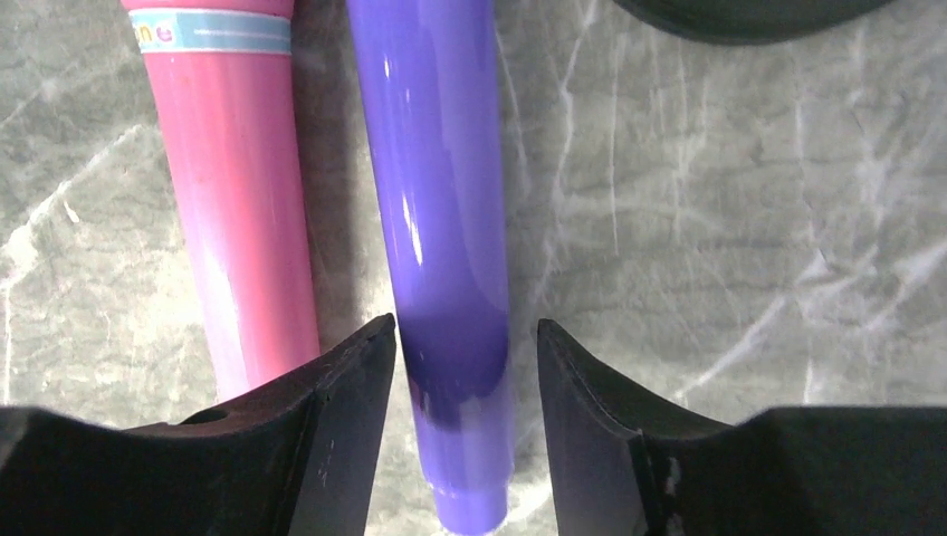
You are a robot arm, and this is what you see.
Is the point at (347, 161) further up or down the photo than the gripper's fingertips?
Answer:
The point at (347, 161) is further up in the photo.
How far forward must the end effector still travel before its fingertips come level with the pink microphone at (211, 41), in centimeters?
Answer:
3.1cm along the approach axis.
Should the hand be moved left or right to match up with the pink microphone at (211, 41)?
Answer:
Left, judging by the image.
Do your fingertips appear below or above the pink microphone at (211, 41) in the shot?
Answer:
The fingertips appear below the pink microphone at (211, 41) in the shot.
